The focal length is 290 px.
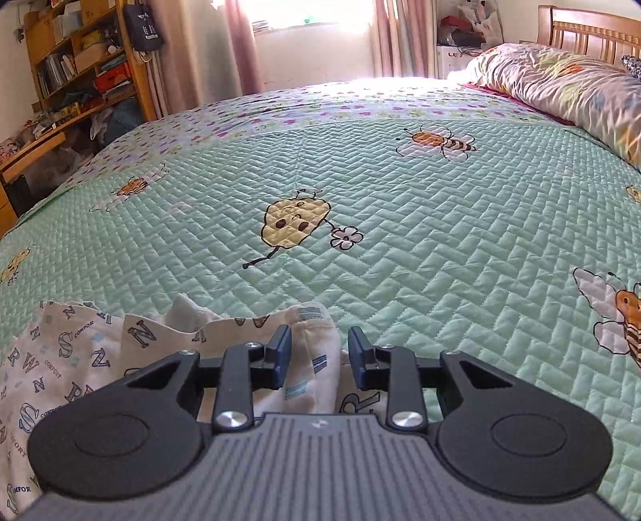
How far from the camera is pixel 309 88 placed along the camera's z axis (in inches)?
42.73

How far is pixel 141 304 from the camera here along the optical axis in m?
0.238

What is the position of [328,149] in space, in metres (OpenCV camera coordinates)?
(0.011, -0.183, 0.468)

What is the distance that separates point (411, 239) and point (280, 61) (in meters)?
2.101

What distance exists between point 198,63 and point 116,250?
76.01 inches

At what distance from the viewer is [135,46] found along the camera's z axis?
1.281 metres

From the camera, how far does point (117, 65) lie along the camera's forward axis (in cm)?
130.1

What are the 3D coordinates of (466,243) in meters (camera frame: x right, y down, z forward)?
(0.129, -0.016, 0.246)

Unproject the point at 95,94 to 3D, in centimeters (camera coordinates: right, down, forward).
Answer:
(-158.6, -117.2, 140.0)

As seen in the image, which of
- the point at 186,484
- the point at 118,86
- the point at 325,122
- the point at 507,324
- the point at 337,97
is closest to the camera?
the point at 186,484

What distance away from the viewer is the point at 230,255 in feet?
0.909

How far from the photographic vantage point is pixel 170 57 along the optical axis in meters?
1.537

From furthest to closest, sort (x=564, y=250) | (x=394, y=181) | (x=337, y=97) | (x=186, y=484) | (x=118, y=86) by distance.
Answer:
(x=118, y=86), (x=337, y=97), (x=394, y=181), (x=564, y=250), (x=186, y=484)

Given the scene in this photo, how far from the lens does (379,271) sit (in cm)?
23.5

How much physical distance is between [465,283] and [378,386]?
0.154 meters

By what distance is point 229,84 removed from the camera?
5.741ft

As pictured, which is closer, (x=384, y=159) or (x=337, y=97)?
(x=384, y=159)

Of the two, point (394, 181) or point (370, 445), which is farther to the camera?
point (394, 181)

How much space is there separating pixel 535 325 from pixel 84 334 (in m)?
0.358

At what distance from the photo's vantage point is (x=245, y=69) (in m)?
1.722

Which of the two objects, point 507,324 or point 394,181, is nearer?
point 507,324

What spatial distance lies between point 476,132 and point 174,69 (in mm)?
2046

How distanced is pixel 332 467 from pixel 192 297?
222 mm
